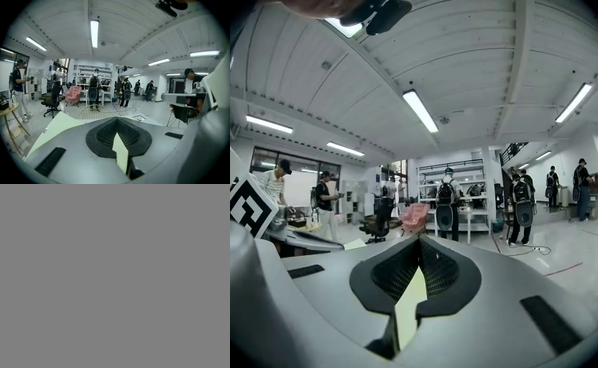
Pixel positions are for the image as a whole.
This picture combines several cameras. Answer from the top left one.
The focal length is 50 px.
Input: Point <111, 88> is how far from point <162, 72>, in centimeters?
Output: 472.0
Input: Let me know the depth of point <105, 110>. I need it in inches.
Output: 83.3
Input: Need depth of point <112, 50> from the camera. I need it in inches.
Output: 91.3
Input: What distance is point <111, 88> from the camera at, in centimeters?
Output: 326.2
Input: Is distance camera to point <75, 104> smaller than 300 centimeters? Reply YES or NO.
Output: YES
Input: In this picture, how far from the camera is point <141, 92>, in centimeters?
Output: 506.6
